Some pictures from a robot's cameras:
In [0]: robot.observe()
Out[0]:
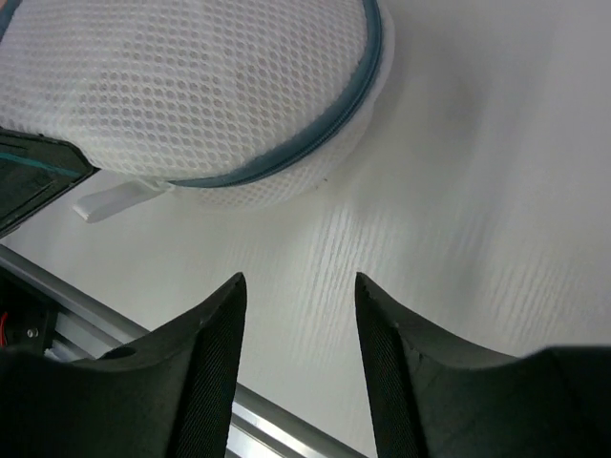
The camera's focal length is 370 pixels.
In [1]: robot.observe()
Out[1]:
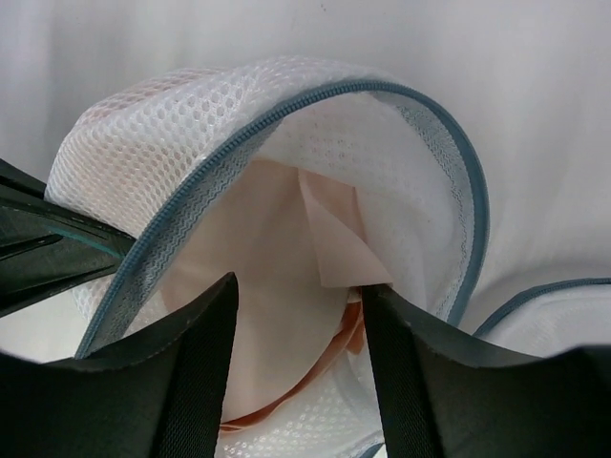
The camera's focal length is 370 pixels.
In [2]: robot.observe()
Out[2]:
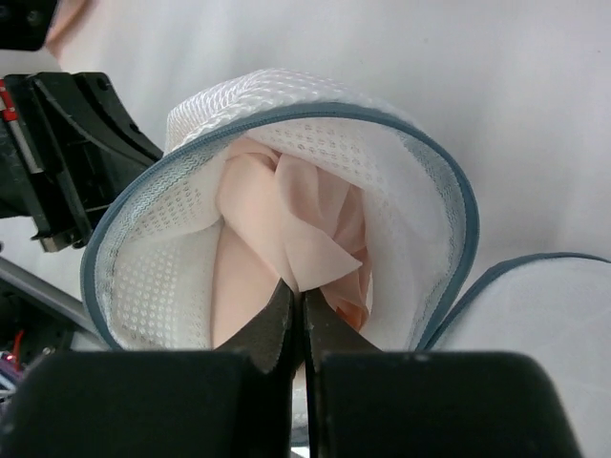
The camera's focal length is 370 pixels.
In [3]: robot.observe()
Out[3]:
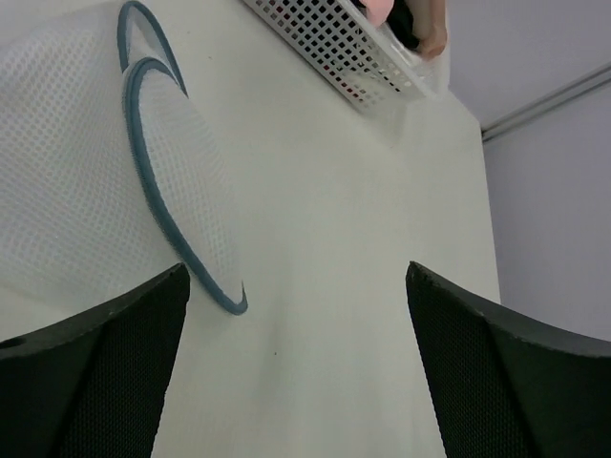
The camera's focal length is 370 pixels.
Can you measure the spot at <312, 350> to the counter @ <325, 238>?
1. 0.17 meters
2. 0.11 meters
2
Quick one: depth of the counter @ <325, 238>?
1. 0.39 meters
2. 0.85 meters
1
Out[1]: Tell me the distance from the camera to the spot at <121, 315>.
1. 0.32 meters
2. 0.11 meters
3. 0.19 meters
2
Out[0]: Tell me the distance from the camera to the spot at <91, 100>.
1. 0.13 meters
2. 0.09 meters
1
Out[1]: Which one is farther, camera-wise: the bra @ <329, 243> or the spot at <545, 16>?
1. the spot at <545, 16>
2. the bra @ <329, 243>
1
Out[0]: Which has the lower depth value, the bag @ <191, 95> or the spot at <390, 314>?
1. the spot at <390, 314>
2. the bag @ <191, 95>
1
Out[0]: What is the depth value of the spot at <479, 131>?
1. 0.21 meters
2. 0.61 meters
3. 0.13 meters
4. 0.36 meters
1
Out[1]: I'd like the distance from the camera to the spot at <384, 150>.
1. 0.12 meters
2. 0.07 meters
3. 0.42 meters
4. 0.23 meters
1
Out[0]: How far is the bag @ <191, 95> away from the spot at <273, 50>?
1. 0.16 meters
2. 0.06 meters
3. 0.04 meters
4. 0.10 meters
3
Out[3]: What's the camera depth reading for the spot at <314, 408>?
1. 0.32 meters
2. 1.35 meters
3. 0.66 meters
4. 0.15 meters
1
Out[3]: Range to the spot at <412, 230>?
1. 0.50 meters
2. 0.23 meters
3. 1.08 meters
1
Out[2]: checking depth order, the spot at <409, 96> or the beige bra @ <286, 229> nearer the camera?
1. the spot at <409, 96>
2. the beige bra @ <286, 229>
2
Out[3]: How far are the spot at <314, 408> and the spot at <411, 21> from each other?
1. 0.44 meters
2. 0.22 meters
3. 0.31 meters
1
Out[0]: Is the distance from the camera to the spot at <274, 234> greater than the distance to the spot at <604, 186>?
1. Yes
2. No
1
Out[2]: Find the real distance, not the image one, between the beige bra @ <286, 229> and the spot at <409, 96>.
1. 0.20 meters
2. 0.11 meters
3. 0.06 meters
1
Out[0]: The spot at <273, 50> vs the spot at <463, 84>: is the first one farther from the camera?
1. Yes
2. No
2
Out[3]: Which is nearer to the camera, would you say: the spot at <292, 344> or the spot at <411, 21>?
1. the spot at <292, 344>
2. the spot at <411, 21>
1
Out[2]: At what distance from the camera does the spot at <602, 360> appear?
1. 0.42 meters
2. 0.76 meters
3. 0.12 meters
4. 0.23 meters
4
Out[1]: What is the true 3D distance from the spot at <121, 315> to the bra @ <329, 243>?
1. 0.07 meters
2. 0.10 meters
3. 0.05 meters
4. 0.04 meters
1
